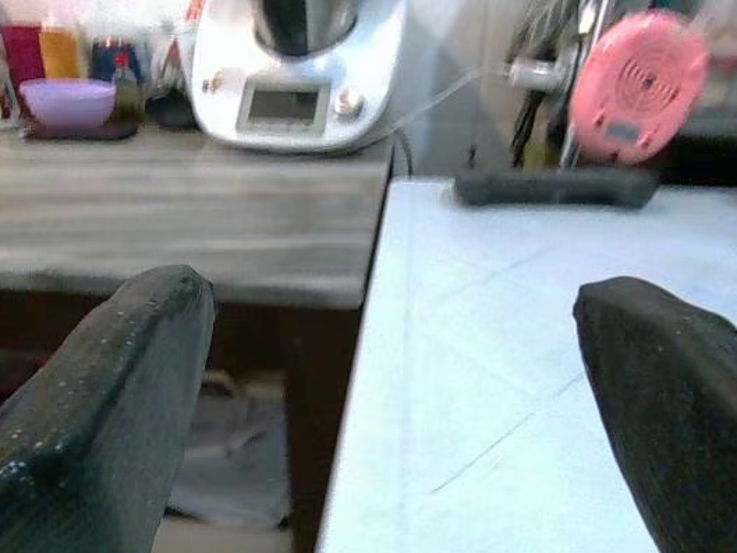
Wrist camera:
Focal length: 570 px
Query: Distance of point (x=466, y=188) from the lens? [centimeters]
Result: 55.9 cm
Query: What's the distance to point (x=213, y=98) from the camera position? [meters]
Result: 0.759 m
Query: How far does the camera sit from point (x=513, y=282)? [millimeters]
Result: 400 mm
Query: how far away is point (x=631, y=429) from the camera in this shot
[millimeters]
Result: 84 mm
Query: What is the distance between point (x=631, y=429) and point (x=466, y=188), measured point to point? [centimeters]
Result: 49.1 cm
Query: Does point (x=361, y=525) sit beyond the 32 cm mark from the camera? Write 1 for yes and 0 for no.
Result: 0
